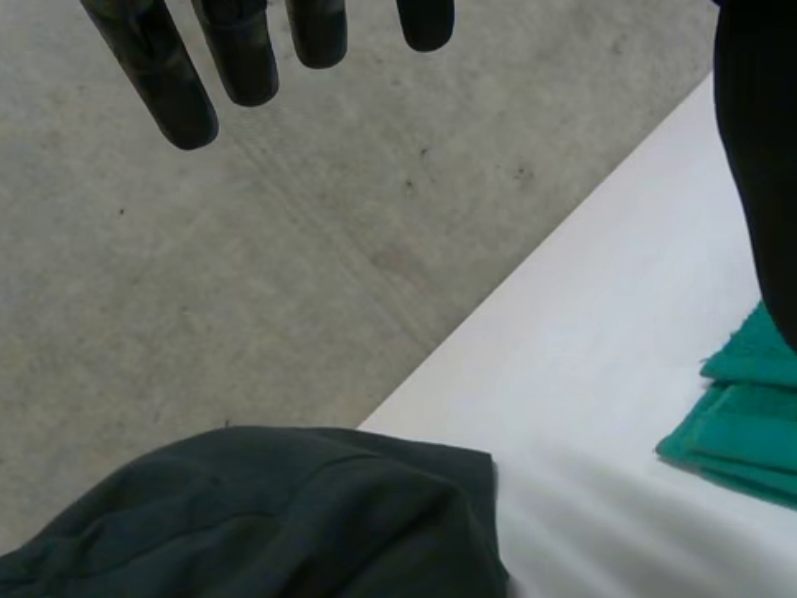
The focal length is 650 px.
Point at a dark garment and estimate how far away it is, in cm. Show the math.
Position in the image: (247, 554)
Edges: (4, 555), (498, 555)
Size in pixels = 498 - 4 = 494 px
Actual size: about 20.9 cm
Distance = focal length * actual size / size in pixels = 650 * 20.9 / 494 = 27.5 cm
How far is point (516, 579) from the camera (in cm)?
32.2
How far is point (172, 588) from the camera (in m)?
0.244
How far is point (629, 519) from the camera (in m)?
0.299
